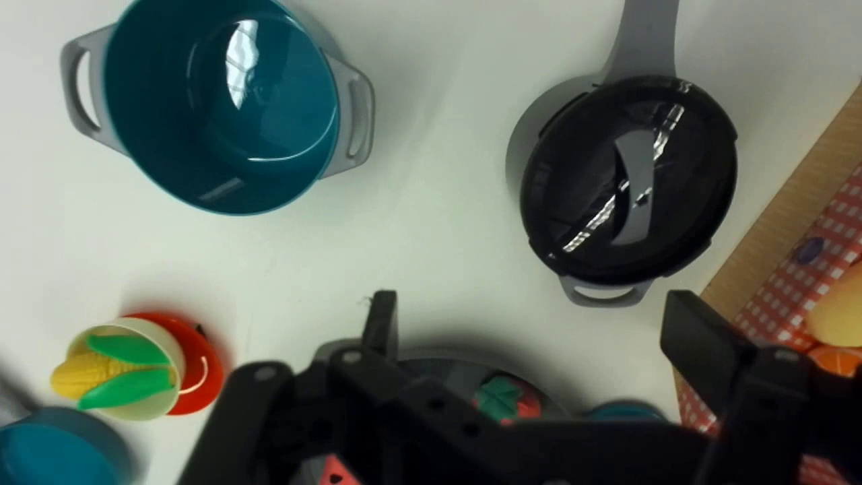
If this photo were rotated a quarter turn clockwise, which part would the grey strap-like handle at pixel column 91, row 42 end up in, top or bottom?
top
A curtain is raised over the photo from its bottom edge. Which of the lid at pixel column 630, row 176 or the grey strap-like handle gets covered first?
the lid
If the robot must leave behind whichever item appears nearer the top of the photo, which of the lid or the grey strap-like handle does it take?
the lid
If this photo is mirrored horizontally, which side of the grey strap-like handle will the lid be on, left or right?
left
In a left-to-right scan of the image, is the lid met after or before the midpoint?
after
